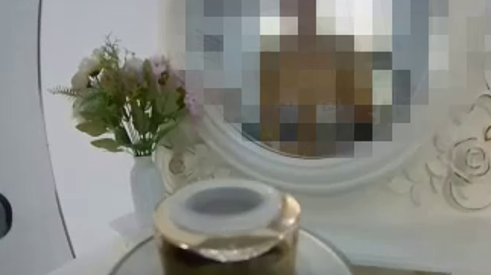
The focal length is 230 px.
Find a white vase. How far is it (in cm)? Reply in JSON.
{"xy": [148, 189], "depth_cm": 37.7}
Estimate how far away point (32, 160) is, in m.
0.726
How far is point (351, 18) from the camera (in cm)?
30.6
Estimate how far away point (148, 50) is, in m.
0.442
